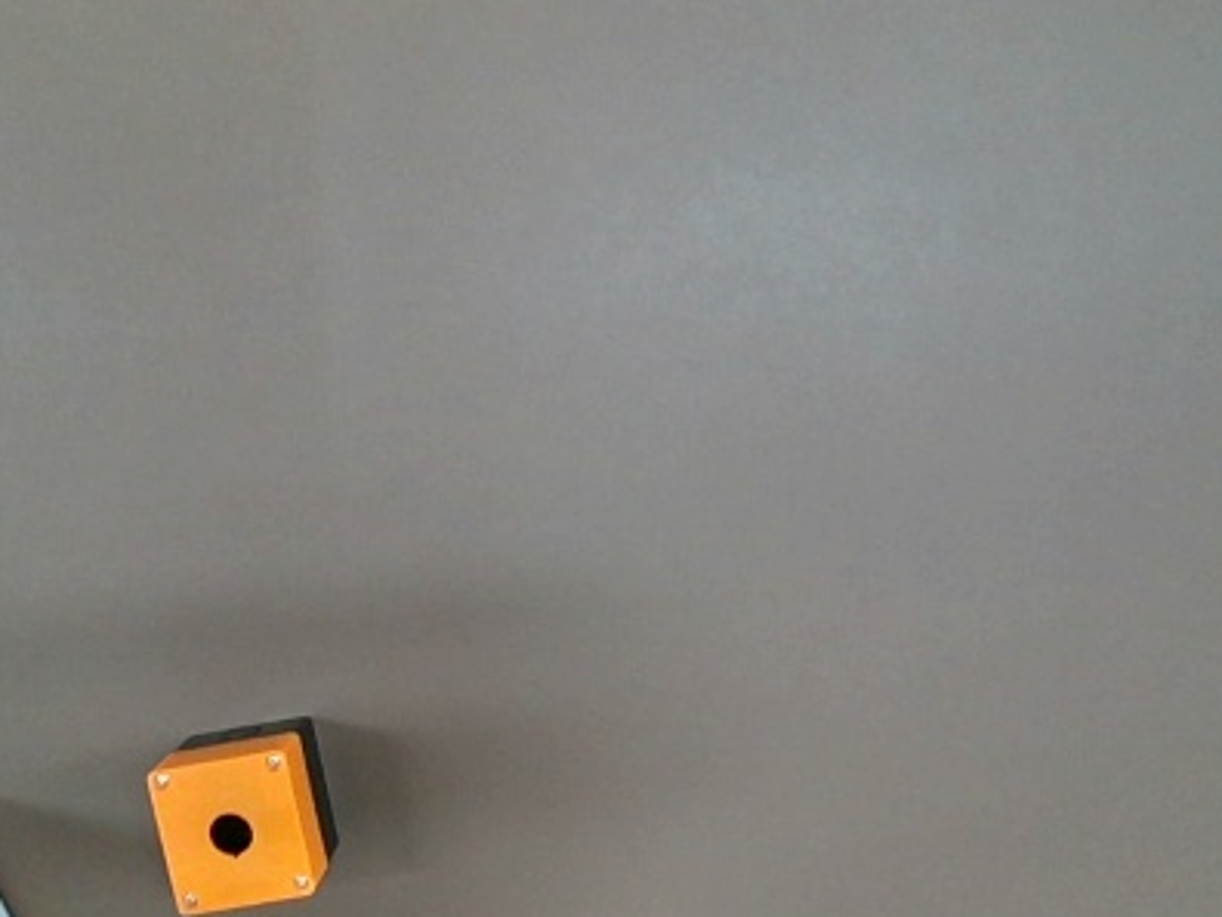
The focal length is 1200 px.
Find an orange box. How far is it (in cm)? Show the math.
Location: (248, 835)
Opposite edges: (158, 836), (327, 801)
Apparent size = √((327 - 158)² + (836 - 801)²) = 173 px
Actual size ≈ 8.5 cm
Depth = focal length · actual size / apparent size = 1200 · 8.5 / 173 = 59.0 cm
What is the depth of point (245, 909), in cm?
67.1
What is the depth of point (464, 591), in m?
0.646
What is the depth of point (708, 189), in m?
0.617
